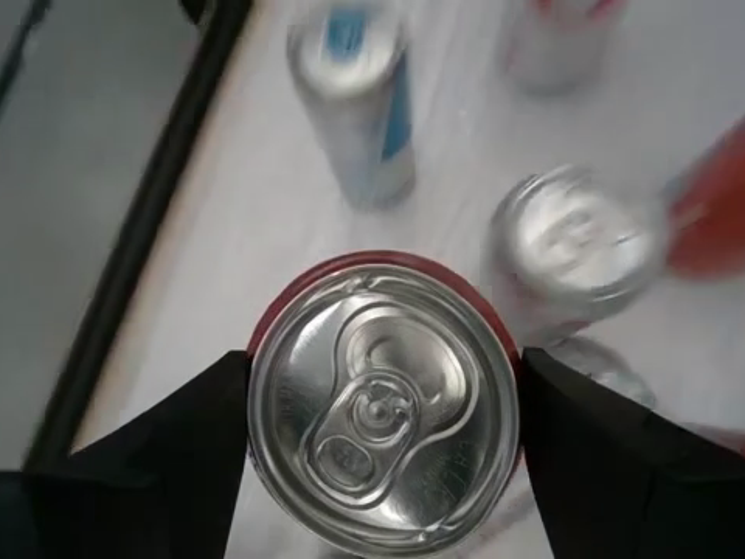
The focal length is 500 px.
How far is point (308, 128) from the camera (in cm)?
36.1
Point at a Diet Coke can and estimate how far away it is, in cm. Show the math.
Location: (578, 241)
Opposite edges: (539, 176), (604, 315)
Size in the image = √((604 − 539)² + (315 − 176)²) = 153 px
Physical size ≈ 5.9 cm
Depth = focal length × physical size / size in the image = 500 × 5.9 / 153 = 19.3 cm
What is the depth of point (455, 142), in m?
0.337
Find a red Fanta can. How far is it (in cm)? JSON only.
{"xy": [744, 193], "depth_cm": 20.4}
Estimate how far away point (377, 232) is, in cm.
33.4
